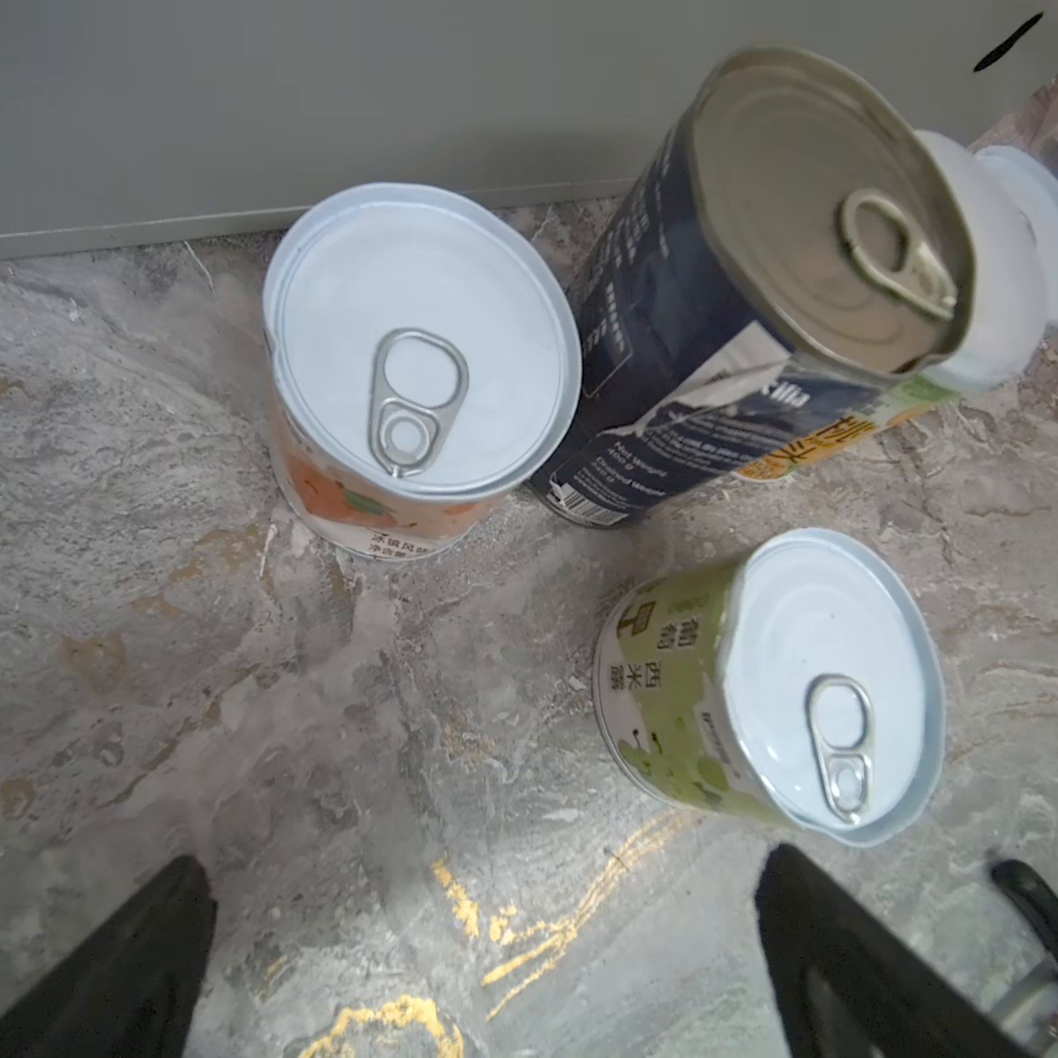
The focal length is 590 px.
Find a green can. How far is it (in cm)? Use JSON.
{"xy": [767, 663], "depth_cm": 14.9}
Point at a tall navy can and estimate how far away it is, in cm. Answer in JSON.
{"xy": [773, 284], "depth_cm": 11.4}
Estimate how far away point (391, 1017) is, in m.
0.159
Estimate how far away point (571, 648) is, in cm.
19.9
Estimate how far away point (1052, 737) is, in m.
0.264
